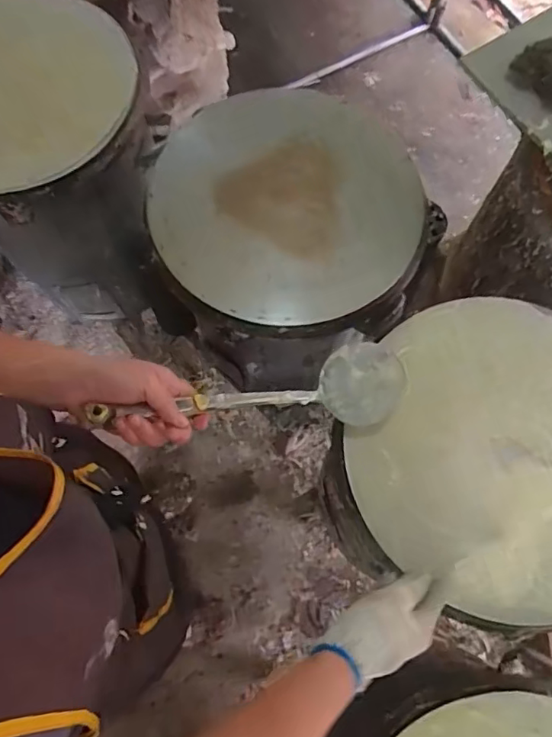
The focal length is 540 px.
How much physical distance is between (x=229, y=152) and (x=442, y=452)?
558 millimetres

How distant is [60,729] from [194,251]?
0.579 meters

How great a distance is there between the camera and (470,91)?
74.97 inches

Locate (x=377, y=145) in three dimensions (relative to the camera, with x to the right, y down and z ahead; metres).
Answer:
(0.150, -0.331, 0.802)

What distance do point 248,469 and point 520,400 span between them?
92.0cm

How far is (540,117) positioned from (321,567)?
43.11 inches

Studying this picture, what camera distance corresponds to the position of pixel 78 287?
3.668ft

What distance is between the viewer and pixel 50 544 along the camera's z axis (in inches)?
11.31

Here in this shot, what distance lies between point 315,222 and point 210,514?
0.928 m

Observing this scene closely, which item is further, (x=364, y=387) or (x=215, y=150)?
(x=215, y=150)

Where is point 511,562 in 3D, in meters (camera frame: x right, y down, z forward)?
(0.267, 0.220, 0.614)

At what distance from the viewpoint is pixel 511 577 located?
612 mm

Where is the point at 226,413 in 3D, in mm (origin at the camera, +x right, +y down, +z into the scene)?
(-138, 127, 1518)

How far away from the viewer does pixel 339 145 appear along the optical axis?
31.61 inches

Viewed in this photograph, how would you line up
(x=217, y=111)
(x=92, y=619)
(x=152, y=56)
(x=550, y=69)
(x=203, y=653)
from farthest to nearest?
(x=152, y=56)
(x=203, y=653)
(x=217, y=111)
(x=550, y=69)
(x=92, y=619)

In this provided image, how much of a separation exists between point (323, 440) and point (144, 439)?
106.1cm

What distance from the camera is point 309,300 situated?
73.3 cm

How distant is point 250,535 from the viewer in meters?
1.426

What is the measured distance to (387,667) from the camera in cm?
52.3

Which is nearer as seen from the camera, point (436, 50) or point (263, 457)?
point (263, 457)

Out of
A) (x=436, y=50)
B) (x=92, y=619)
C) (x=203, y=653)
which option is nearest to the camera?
(x=92, y=619)

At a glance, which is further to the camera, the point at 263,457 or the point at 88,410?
the point at 263,457

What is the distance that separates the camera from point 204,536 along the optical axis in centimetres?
141.9
